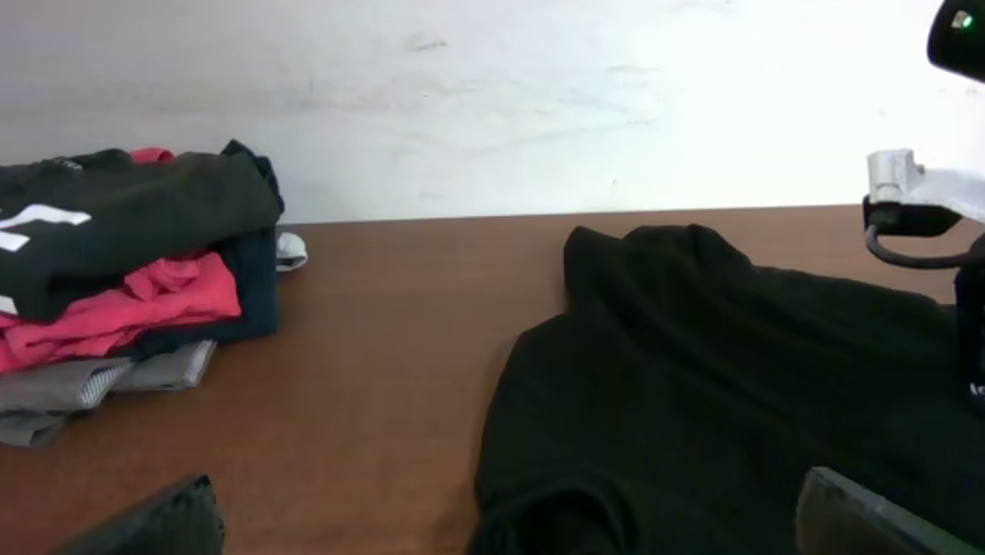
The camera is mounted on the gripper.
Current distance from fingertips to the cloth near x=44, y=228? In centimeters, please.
The straight-line distance between the gripper tips and the cloth near x=44, y=228 is 37.3 centimetres.
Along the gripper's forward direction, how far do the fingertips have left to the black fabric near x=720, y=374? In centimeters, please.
The approach depth from the fingertips to the black fabric near x=720, y=374 is about 25.0 centimetres.
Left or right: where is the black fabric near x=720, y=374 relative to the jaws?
The lateral correction needed for the black fabric near x=720, y=374 is to the right.
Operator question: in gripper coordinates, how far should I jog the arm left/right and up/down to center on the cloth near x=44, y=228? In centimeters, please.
The sideways and vertical offset from the gripper's axis to the cloth near x=44, y=228 is 27.2 centimetres to the left and 4.4 centimetres down.
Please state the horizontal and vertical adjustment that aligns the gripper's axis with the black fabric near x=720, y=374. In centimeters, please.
The in-plane displacement from the gripper axis to the black fabric near x=720, y=374 amounts to 13.3 centimetres to the right and 14.3 centimetres down.
